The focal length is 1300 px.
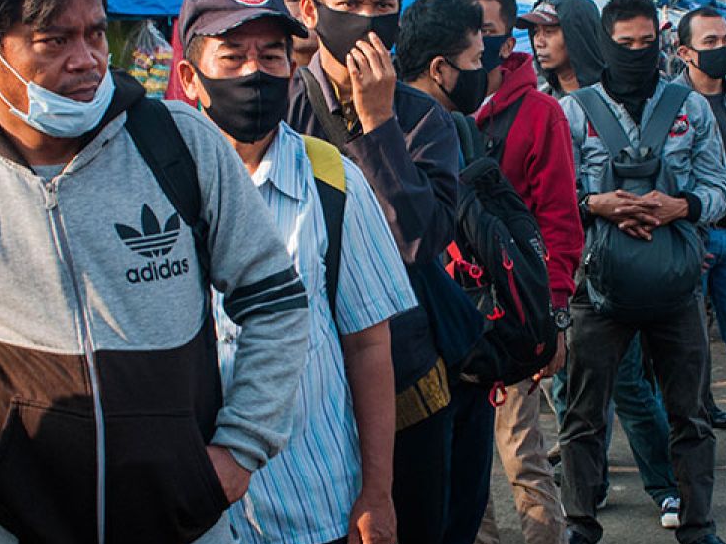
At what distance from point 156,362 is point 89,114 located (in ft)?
1.45

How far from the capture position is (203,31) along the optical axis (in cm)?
295

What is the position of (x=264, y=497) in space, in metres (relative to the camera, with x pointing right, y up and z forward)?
(-0.22, -0.50, 2.88)

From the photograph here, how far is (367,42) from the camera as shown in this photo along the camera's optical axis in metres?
3.34

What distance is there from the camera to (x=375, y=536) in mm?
2884

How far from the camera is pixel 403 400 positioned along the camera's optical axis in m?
3.27

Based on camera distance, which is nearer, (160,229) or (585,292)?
(160,229)

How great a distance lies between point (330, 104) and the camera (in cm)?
356

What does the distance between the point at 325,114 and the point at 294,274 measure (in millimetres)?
1128

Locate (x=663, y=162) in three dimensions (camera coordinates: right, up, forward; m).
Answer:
(1.21, 0.44, 5.17)

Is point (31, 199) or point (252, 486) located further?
point (252, 486)

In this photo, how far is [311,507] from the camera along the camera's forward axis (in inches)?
113

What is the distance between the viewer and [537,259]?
4144 mm

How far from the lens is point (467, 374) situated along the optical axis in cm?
398

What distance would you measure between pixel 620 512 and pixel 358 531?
338 centimetres

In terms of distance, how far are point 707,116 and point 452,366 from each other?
2.34 m

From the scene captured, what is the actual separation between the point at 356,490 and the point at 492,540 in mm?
1927

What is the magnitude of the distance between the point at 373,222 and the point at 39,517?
107 centimetres

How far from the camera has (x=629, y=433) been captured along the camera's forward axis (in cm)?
587

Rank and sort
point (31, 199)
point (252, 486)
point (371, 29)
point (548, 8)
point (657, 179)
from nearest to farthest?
point (31, 199)
point (252, 486)
point (371, 29)
point (657, 179)
point (548, 8)

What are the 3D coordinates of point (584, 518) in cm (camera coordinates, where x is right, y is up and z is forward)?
(92, -103, 537)

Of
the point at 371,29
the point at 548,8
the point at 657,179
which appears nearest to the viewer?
the point at 371,29

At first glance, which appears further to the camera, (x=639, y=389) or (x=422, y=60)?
(x=639, y=389)
